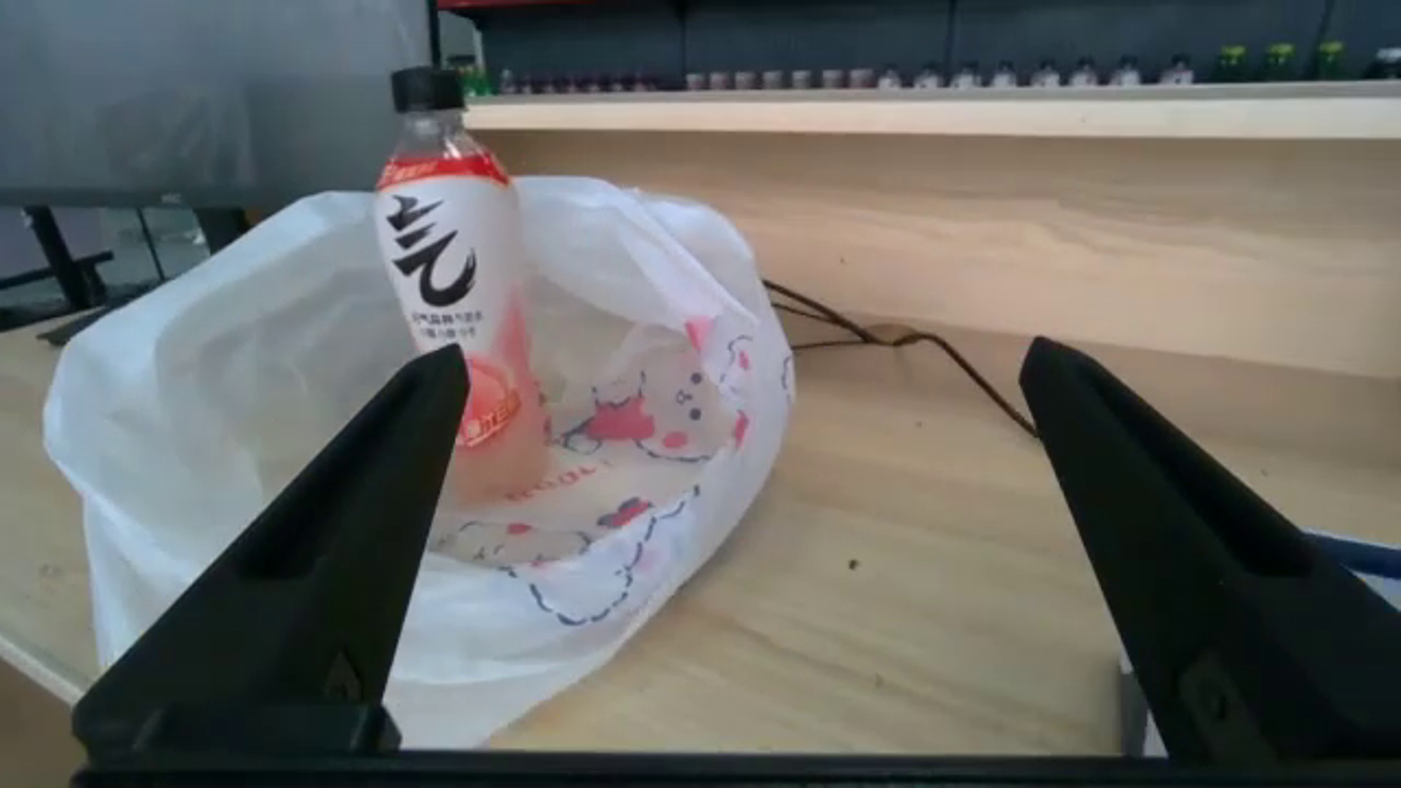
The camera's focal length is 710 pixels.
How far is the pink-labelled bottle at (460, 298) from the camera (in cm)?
33.5
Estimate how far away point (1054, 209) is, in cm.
48.9
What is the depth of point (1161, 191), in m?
0.455
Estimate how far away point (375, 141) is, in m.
0.577
